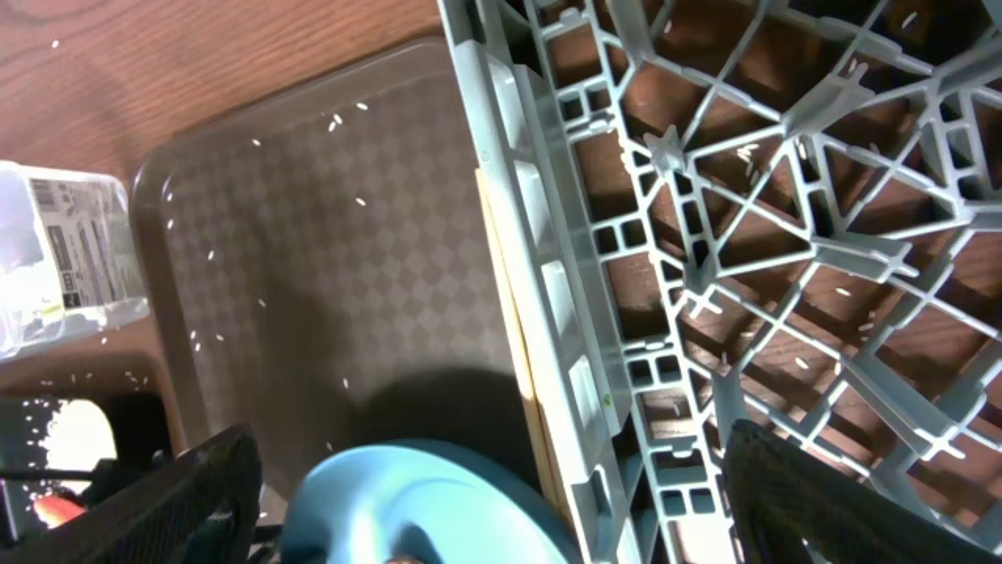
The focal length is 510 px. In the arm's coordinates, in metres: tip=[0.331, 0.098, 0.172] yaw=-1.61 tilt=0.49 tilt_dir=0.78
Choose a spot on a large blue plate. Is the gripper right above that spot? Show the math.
Large blue plate: pixel (409, 498)
Going straight down, the gripper lands at: (615, 324)
Offset right in the picture ~ -0.126 m
Offset up in the picture ~ -0.125 m
Picture right, in the arm's axes = (cos(yaw), sin(yaw)) = (cos(-1.61), sin(-1.61)) = (-0.039, -0.999)
Picture up, in the arm's axes = (-sin(yaw), cos(yaw)) = (0.999, -0.039)
Move = offset right * picture right + offset up * picture up = -0.126 * (-0.039, -0.999) + (-0.125) * (0.999, -0.039) = (-0.120, 0.131) m
Target = tip + move = (0.331, 0.098) + (-0.120, 0.131) = (0.211, 0.229) m
Length of the move = sqrt((-0.120)**2 + 0.131**2) = 0.178 m
Lined up (within 0.02 m)? 0.178 >= 0.02, so no
